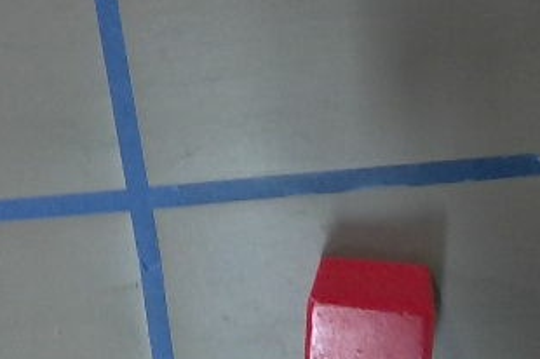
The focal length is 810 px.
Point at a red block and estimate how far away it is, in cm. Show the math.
Pixel: (370, 312)
Edges: (307, 335), (430, 345)
Apparent span = √((430 - 307)² + (345 - 335)²) = 123 px
True span ≈ 4.7 cm
Distance = focal length · true span / apparent span = 810 · 4.7 / 123 = 31.0 cm
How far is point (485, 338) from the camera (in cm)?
36.0
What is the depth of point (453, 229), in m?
0.352
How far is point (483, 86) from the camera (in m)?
0.339
